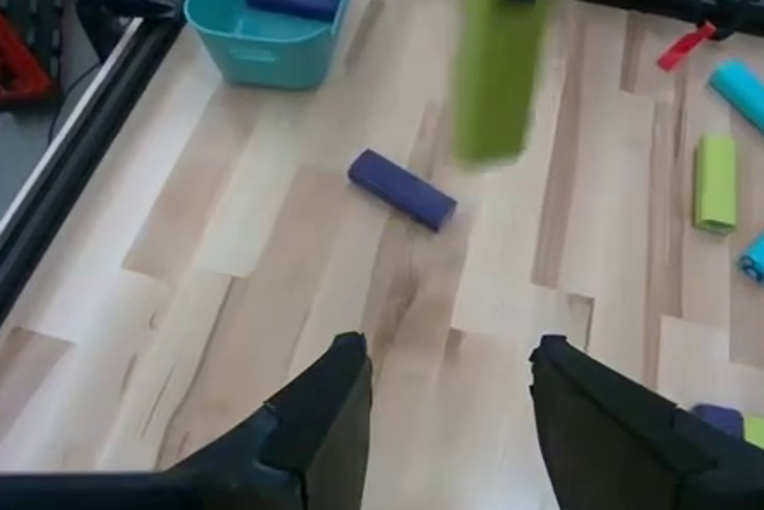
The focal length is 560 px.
The teal bin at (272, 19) — how far ahead of the fingertips along the approach axis?
16.1 inches.
How far apart sideways are the gripper tips and the teal bin, and in what direction?
Left 4.7 inches.
